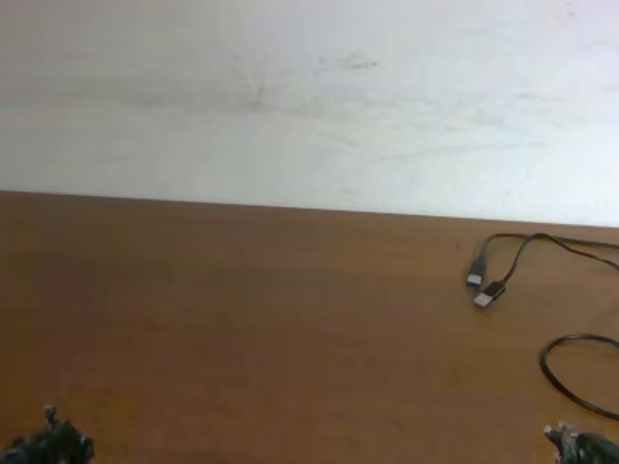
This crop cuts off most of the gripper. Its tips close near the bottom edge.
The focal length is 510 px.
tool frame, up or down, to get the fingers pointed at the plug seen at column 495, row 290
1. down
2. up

1

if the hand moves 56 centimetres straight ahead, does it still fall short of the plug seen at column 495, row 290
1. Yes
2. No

2

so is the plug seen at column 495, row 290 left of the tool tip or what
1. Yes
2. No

2

